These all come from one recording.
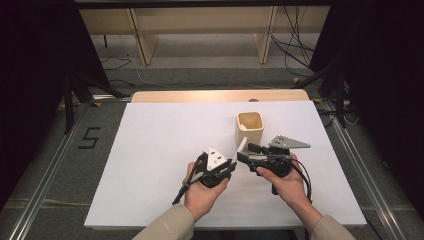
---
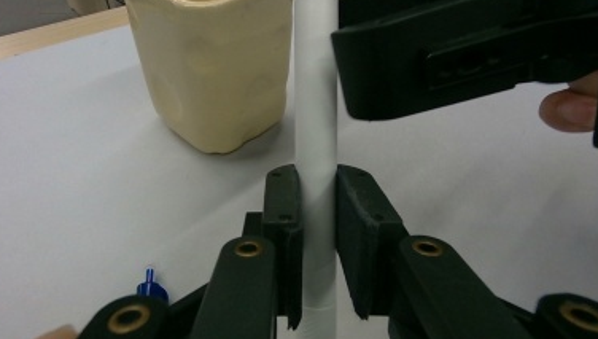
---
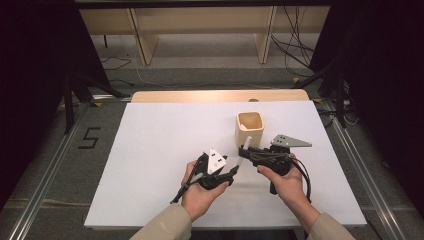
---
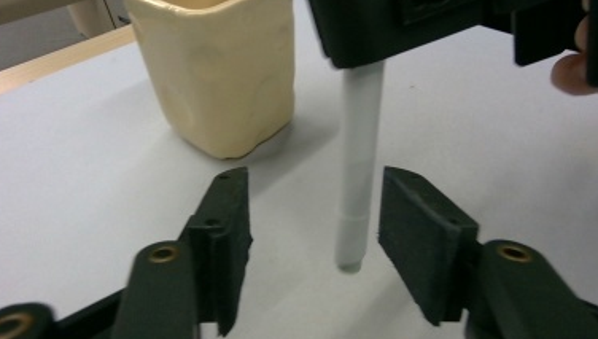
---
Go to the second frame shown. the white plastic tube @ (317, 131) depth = 8.8 cm.
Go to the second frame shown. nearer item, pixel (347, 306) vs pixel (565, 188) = Pixel (347, 306).
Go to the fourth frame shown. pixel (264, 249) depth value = 20.8 cm.
